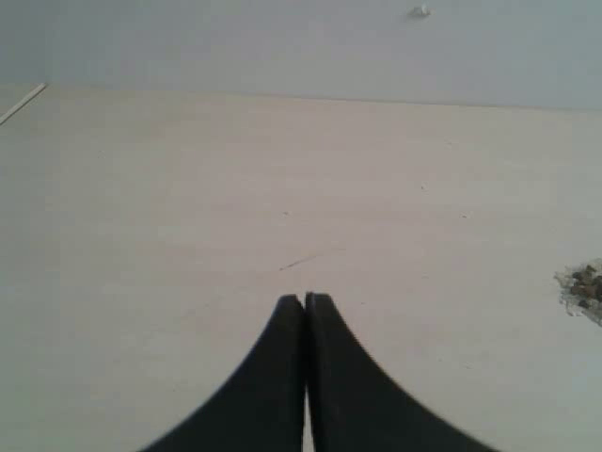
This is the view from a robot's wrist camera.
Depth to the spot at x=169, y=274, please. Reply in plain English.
The distance between the camera and the spot at x=169, y=274 comes out to 36.8 cm.
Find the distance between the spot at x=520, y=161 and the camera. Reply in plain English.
The z-distance from the camera to the spot at x=520, y=161 is 53.0 cm.
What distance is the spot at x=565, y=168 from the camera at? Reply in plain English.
Seen from the camera, the spot at x=565, y=168 lies at a depth of 52.2 cm.
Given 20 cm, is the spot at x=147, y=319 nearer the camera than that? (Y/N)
N.
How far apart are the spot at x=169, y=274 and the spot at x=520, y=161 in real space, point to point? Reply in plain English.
The Euclidean distance from the spot at x=169, y=274 to the spot at x=520, y=161 measures 40.3 cm.
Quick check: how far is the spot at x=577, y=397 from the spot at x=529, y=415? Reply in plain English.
Taking depth into account, the spot at x=577, y=397 and the spot at x=529, y=415 are 3.7 cm apart.
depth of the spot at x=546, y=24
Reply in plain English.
In camera coordinates, the spot at x=546, y=24 has a depth of 60.9 cm.
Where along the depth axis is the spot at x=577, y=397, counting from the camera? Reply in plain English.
The estimated depth of the spot at x=577, y=397 from the camera is 29.4 cm.
